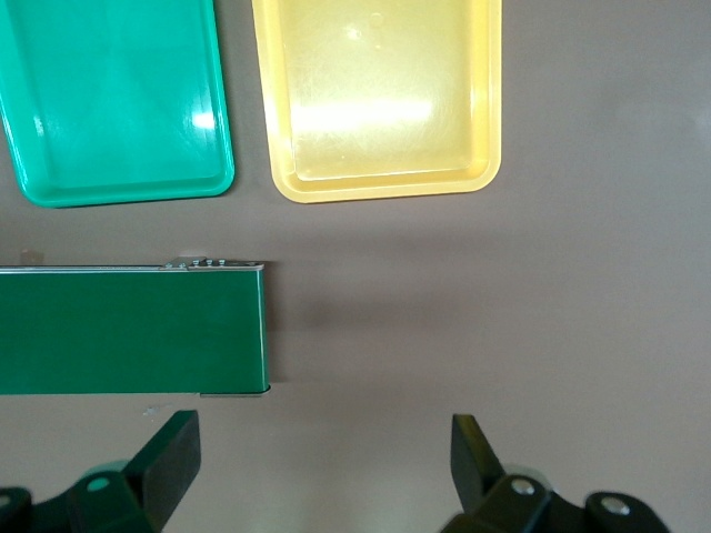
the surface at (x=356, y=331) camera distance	566 mm
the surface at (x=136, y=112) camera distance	500 mm
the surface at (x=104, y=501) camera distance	100 mm
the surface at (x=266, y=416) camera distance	593 mm
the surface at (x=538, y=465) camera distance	616 mm
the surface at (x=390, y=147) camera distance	514 mm
